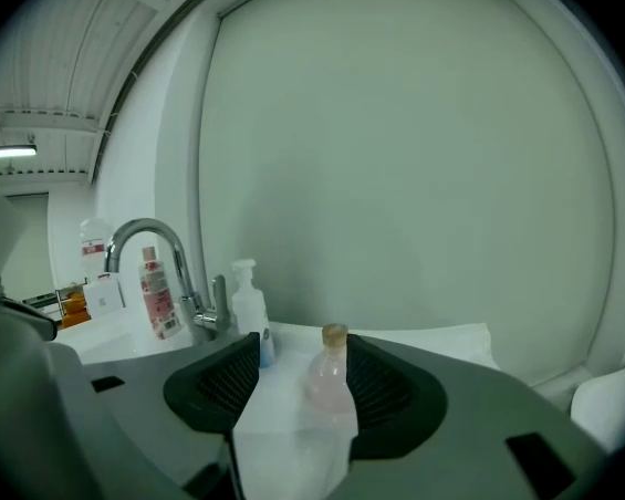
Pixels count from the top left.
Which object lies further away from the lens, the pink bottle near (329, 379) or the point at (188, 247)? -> Between the pink bottle near (329, 379) and the point at (188, 247), the more distant from the lens is the point at (188, 247).
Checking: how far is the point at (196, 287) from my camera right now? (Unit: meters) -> The camera is separated from the point at (196, 287) by 0.525 m.
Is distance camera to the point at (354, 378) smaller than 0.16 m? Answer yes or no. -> yes
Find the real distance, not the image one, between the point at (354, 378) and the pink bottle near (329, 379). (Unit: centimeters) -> Measured in 3D, the distance from the point at (354, 378) to the pink bottle near (329, 379) is 11.5 cm.
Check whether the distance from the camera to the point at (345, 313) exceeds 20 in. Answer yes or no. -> no
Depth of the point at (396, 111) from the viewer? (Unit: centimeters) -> Measured from the camera, the point at (396, 111) is 30.1 cm away.
